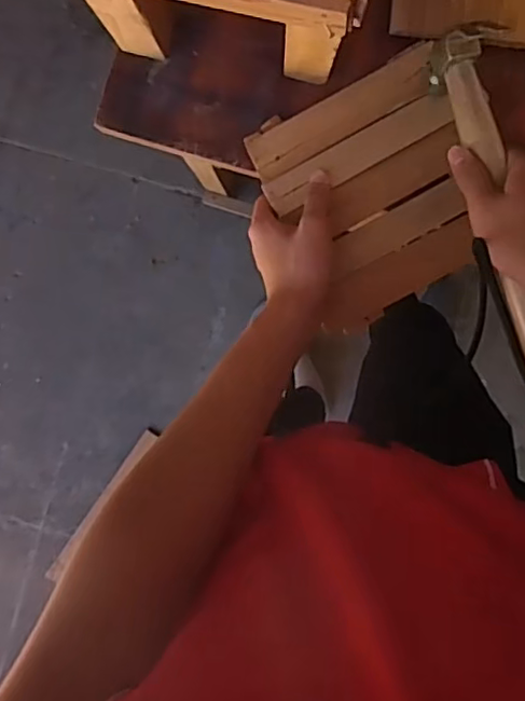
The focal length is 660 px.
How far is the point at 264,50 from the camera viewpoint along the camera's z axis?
55.3cm

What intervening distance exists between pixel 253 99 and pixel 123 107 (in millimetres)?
124

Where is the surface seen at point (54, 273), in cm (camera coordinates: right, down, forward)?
(-45.4, -17.8, 144.3)

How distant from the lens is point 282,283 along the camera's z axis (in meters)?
0.518

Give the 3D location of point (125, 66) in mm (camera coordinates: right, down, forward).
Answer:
(-128, -264, 572)

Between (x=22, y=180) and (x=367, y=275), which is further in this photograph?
(x=22, y=180)

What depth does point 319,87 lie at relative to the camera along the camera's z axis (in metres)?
0.563

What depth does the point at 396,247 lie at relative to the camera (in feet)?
1.888

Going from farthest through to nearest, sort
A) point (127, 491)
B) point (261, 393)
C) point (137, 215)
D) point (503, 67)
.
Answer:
point (137, 215) → point (503, 67) → point (261, 393) → point (127, 491)

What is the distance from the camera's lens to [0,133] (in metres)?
1.451

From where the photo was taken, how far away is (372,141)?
0.554 m

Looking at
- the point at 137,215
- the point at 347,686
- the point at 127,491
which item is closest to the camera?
the point at 347,686

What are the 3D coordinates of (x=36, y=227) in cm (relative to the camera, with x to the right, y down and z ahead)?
(-50.1, -28.1, 144.3)

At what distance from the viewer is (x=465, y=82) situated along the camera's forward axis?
0.481m

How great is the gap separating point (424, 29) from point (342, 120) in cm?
10.8

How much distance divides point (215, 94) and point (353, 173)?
148 mm

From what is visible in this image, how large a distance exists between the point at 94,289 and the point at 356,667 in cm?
121.7

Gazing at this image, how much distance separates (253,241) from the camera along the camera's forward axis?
560 mm

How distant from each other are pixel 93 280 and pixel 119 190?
0.674ft

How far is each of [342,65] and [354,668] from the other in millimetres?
459

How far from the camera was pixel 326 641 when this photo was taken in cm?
34.4

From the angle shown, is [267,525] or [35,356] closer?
[267,525]

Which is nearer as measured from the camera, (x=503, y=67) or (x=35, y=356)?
(x=503, y=67)
